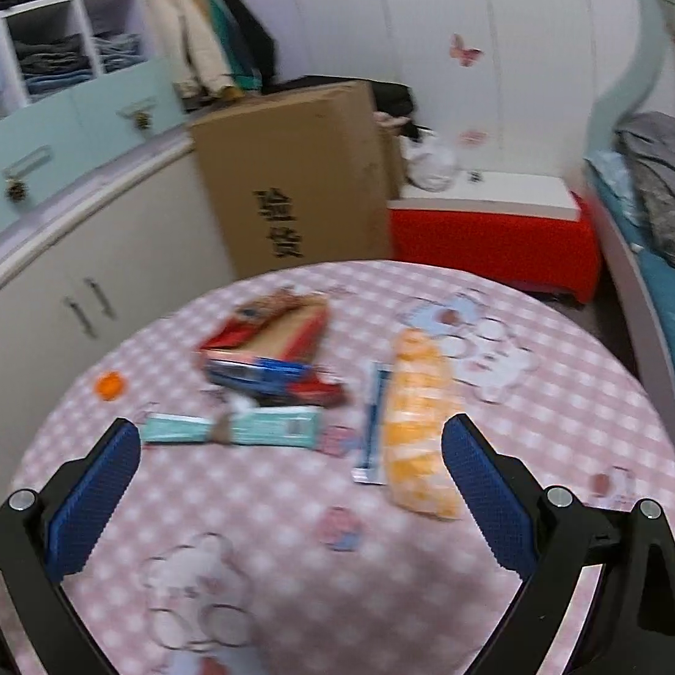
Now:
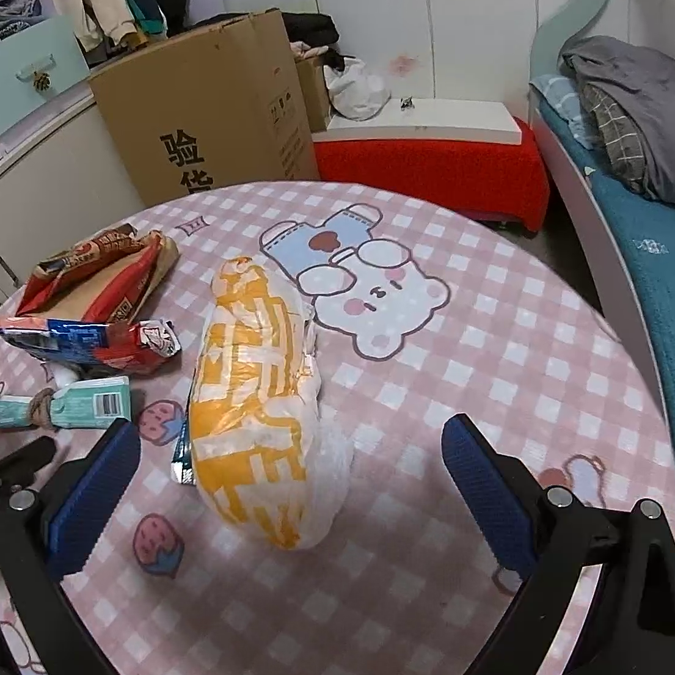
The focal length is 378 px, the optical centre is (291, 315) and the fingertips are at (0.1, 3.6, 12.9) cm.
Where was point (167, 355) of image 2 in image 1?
[345, 392]
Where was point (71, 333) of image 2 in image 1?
[276, 369]
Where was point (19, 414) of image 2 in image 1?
[195, 431]
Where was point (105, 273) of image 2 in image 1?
[282, 324]
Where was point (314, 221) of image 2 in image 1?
[438, 300]
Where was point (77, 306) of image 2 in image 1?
[269, 348]
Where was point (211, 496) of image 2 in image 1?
[403, 485]
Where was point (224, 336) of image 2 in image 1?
[409, 380]
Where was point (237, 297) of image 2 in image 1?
[417, 355]
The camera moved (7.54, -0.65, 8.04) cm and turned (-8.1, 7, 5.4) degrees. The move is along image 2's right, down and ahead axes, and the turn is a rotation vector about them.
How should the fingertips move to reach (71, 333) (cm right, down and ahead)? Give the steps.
Same point in image 1: (276, 369)
Lens distortion: too large to triangulate
Estimated depth ≈ 17.2 cm
Right of the camera ≈ -11.4 cm
Down from the camera ≈ 0.9 cm
Offset = (right, down, depth) - fingertips = (-11.4, 0.9, 17.2) - (0.1, 3.6, 12.9) = (-11.5, -2.7, 4.3) cm
Between the fingers? no
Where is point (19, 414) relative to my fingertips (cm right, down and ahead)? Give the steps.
Same point in image 1: (195, 431)
Lens distortion: too large to triangulate
Estimated depth ≈ 19.2 cm
Right of the camera ≈ -17.7 cm
Down from the camera ≈ 6.5 cm
Offset = (right, down, depth) - fingertips = (-17.7, 6.5, 19.2) - (0.1, 3.6, 12.9) = (-17.8, 2.9, 6.3) cm
Between the fingers? no
